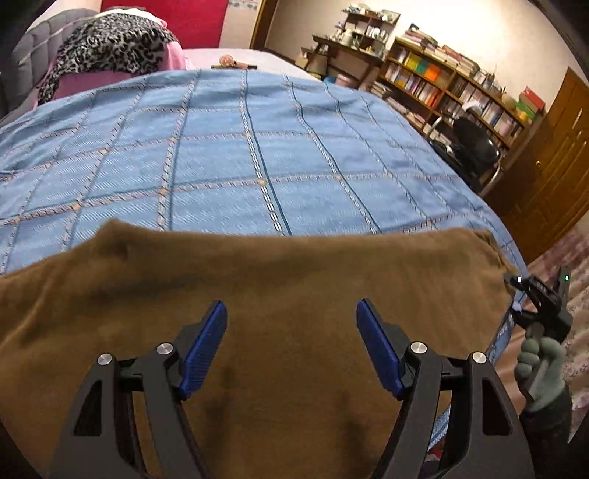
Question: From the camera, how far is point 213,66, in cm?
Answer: The depth is 110.0 centimetres.

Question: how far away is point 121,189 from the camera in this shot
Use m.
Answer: The depth is 0.224 metres.

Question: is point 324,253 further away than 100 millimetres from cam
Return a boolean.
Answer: true

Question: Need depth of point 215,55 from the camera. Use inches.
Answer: Estimated at 55.5 inches.

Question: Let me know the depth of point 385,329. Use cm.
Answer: About 8.6 centimetres.

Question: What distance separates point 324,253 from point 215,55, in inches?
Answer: About 86.3 inches apart.

